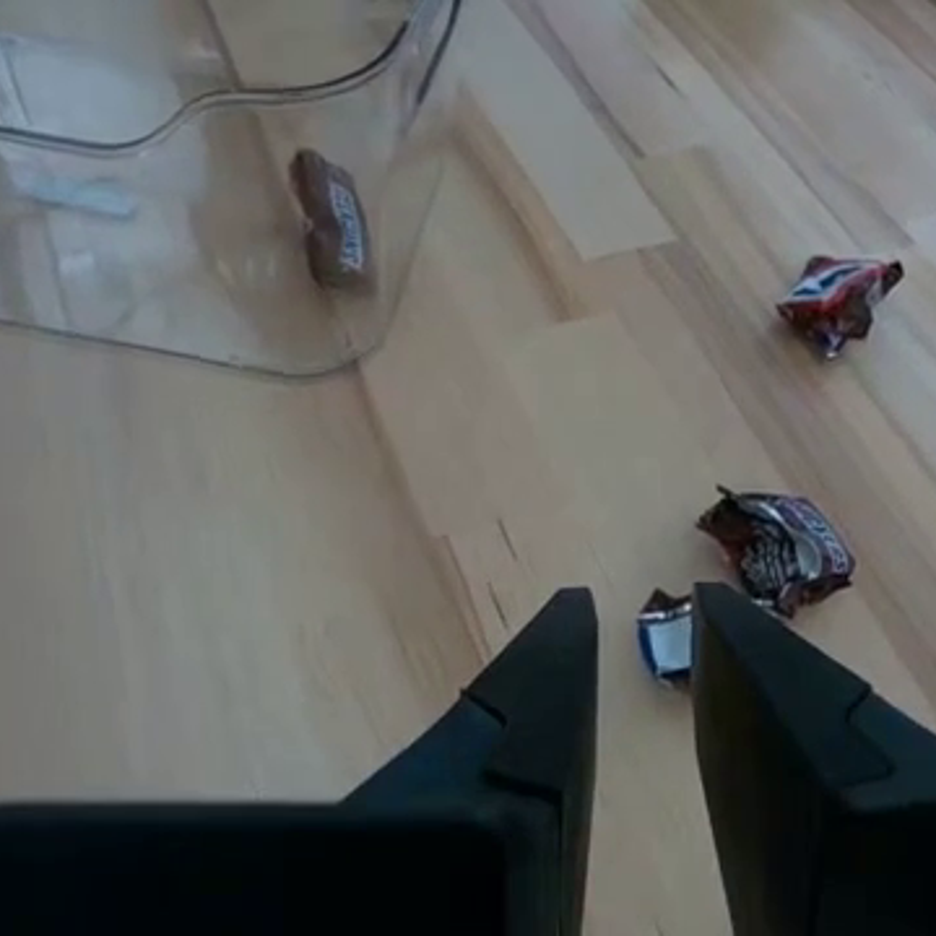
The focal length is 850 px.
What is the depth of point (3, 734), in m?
0.202
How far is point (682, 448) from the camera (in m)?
0.272
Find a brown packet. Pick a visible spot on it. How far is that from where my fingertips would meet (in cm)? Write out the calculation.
Where the fingertips would meet: at (623, 619), depth: about 10.9 cm
Brown packet: at (781, 544), depth: about 23.0 cm
Ahead = object depth - fingertip depth = 23.0 - 10.9 = 12.1 cm
Right of the fingertips: about 5.5 cm
Down from the fingertips: about 0.0 cm
Distance = sqrt(ahead^2 + right^2 + down^2) = sqrt(12.1^2 + 5.5^2 + 0.0^2) = 13.3 cm
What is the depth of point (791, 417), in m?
0.285
